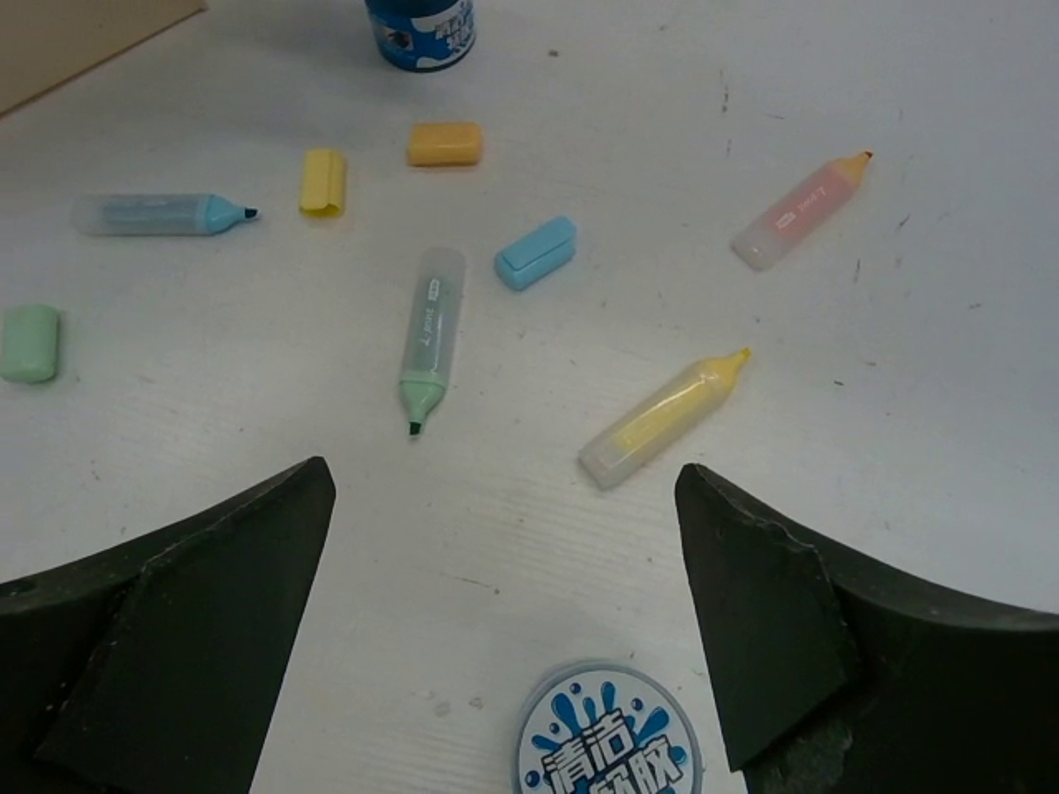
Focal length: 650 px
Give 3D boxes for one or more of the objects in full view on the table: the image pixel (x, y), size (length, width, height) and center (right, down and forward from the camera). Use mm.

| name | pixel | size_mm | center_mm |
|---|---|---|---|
| blue container | [550, 247] | [46, 22, 16] | [5, -75, 351] |
| yellow marker cap | [323, 186] | [41, 23, 16] | [-116, -118, 369] |
| yellow marker | [449, 143] | [43, 19, 17] | [-48, -143, 377] |

